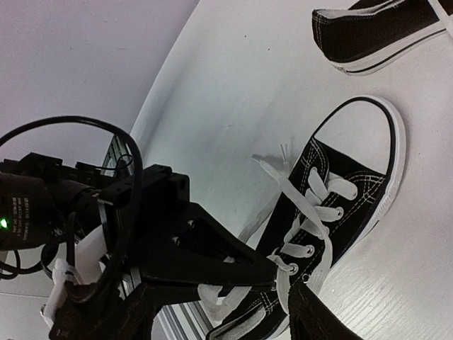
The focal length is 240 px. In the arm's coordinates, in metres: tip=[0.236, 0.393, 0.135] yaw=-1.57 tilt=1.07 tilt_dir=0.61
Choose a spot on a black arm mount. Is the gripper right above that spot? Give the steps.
Black arm mount: pixel (187, 256)
Going straight down, the gripper lands at: (316, 273)
Error right in the picture ~ -0.040 m
Error up in the picture ~ 0.015 m
Picture right, in the arm's axes = (cos(yaw), sin(yaw)) = (cos(-1.57), sin(-1.57)) = (0.001, -1.000)
Picture up, in the arm's axes = (-sin(yaw), cos(yaw)) = (1.000, 0.001)
Move = error right * picture right + error up * picture up = -0.040 * (0.001, -1.000) + 0.015 * (1.000, 0.001) = (0.015, 0.040) m
Target = tip + move = (0.236, 0.393) + (0.015, 0.040) = (0.251, 0.433) m
Length of the move = sqrt(0.015**2 + 0.040**2) = 0.043 m
Lined up (within 0.02 m)? 0.043 >= 0.02, so no
